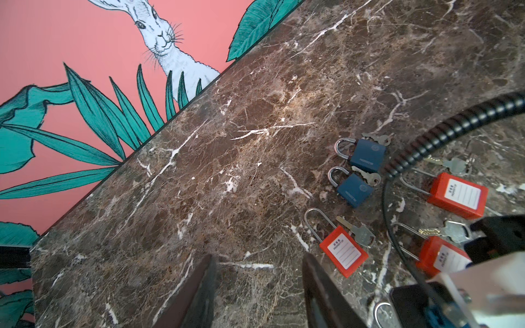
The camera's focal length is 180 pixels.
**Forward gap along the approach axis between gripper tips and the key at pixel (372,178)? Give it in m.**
0.171m.

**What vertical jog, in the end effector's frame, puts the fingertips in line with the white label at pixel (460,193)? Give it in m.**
Down: 0.052m.

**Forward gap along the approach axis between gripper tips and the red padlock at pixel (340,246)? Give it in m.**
0.102m.

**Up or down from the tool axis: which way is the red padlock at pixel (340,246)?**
Down.

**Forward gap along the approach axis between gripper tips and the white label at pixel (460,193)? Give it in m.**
0.122m.

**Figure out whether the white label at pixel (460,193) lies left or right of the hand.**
Right.

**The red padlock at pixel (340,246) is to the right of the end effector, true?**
Yes.

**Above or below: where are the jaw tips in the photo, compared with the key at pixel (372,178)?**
Below.

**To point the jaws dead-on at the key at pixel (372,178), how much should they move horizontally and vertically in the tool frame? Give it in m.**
Right: 0.178m and down: 0.062m.

